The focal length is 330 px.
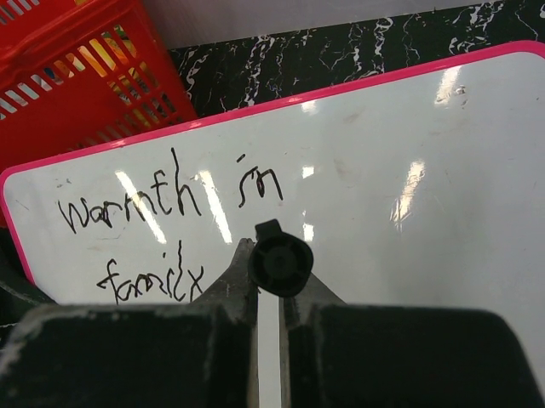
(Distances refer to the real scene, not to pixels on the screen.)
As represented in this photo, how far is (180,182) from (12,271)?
7.46 inches

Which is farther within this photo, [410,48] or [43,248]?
[410,48]

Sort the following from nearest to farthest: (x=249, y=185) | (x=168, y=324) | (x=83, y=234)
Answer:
(x=168, y=324), (x=249, y=185), (x=83, y=234)

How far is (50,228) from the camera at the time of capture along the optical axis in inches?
11.16

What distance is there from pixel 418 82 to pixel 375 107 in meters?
0.028

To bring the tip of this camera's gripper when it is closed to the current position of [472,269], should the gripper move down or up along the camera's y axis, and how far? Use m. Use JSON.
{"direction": "down", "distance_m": 0.020}

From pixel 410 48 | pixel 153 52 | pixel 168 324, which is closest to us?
pixel 168 324

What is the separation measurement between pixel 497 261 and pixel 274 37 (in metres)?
0.553

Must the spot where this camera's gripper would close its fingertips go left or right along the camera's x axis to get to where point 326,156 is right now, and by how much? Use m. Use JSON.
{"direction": "right", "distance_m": 0.035}

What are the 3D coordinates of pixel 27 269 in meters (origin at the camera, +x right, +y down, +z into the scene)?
(-0.225, 0.057, 0.299)

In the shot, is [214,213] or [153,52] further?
[153,52]

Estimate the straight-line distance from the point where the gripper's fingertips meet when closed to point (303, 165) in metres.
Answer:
0.092

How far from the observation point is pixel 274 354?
0.265 m

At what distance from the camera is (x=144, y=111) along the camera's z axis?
0.462 meters

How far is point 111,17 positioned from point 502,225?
40.0 centimetres

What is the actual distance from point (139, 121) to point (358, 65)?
1.108 ft

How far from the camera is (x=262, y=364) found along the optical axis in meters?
0.270

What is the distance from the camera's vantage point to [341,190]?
22.4 centimetres

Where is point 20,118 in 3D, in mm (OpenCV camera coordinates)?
(-306, -107, 394)

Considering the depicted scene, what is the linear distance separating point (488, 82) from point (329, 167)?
103 millimetres

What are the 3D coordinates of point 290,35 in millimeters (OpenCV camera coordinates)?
(27, -313, 601)

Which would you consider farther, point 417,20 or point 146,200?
point 417,20

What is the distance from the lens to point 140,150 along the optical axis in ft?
0.818

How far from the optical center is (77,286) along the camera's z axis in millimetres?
290

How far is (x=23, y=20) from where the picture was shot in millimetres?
548

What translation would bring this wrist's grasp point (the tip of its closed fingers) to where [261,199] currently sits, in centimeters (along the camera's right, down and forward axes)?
(-0.8, -2.5, 8.7)

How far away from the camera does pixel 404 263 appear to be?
0.735ft
